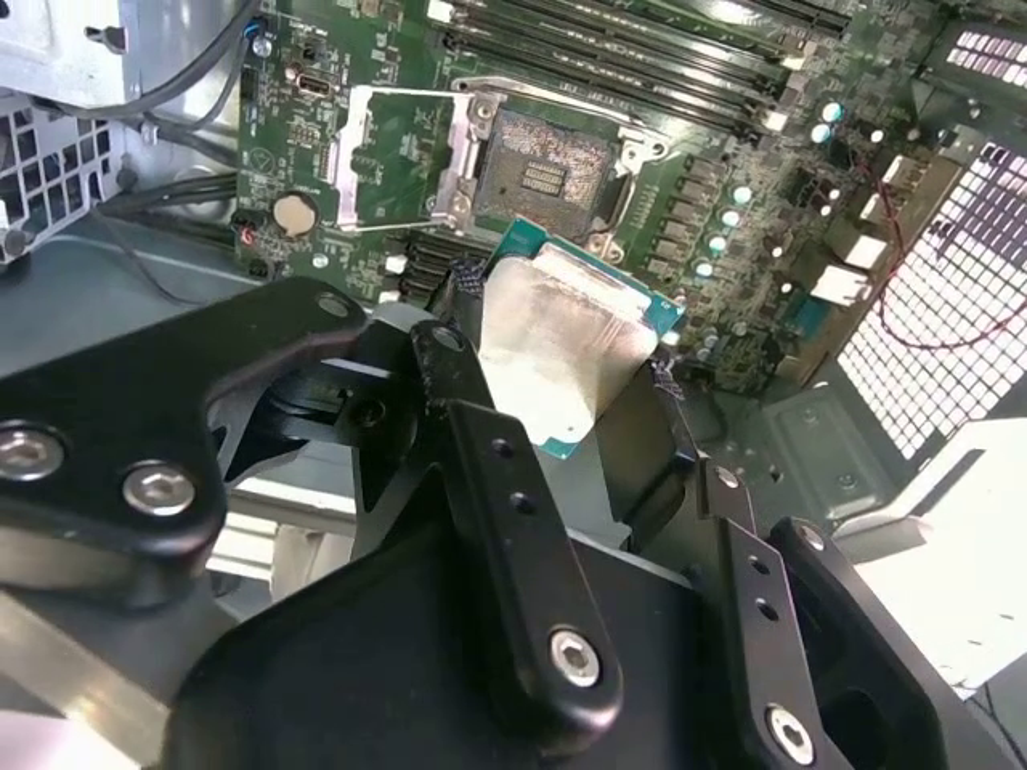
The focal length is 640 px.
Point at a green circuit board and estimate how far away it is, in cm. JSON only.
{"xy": [787, 64], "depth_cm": 26.4}
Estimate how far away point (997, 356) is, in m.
0.23
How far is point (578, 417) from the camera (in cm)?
14.7
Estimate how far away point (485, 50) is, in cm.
27.1
